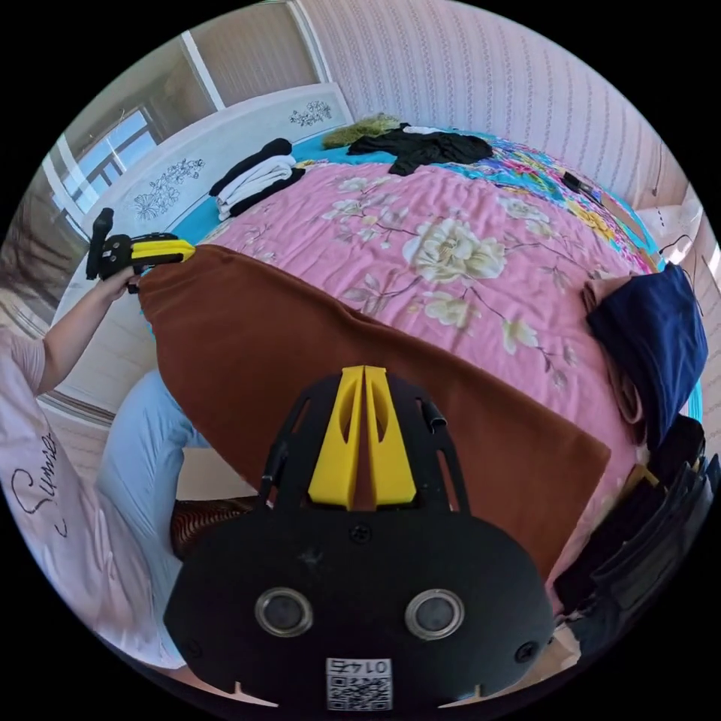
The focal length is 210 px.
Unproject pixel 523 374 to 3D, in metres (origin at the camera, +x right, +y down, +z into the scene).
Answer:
(0.174, 0.006, 0.189)

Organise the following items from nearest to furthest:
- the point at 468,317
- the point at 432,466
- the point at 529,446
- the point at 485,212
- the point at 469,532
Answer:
the point at 469,532, the point at 432,466, the point at 529,446, the point at 468,317, the point at 485,212

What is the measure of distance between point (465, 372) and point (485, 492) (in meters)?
0.117

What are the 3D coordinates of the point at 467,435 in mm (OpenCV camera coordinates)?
(97, 62, 176)

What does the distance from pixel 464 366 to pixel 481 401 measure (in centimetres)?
3.8

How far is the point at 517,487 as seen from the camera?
0.484 feet

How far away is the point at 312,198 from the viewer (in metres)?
0.422

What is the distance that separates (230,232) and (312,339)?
1.697 ft

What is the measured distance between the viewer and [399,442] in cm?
7.5

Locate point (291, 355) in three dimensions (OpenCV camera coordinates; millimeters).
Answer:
(-88, -16, 247)

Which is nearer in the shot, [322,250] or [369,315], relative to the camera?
[369,315]

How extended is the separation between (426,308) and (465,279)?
0.080m

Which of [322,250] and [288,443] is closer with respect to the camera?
[288,443]

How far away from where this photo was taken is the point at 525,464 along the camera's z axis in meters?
0.153

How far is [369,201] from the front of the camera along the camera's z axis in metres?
0.377

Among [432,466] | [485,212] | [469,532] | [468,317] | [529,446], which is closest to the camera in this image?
[469,532]

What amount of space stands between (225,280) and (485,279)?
17.17 inches

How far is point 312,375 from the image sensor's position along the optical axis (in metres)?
0.232

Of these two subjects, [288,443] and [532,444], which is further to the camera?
[532,444]

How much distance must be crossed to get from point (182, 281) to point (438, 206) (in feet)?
1.868

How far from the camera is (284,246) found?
0.355 m

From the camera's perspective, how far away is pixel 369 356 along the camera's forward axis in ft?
0.748

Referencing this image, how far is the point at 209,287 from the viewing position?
0.324m
